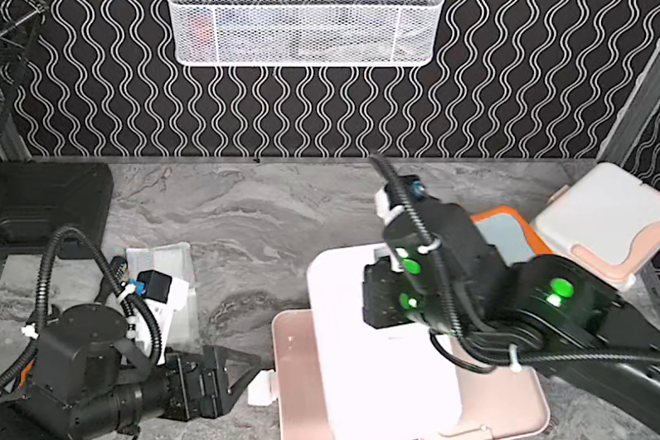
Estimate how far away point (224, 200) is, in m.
1.17
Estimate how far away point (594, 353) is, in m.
0.43
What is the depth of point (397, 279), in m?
0.60
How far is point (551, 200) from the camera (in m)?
0.98
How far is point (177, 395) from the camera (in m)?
0.59
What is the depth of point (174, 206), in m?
1.15
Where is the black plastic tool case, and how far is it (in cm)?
(66, 206), 109.3 cm
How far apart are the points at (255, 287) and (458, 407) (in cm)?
43.4
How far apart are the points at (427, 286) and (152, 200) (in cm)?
76.3
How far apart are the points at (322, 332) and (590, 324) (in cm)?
29.7
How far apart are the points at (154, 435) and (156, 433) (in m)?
0.003
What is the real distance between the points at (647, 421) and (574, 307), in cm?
9.6
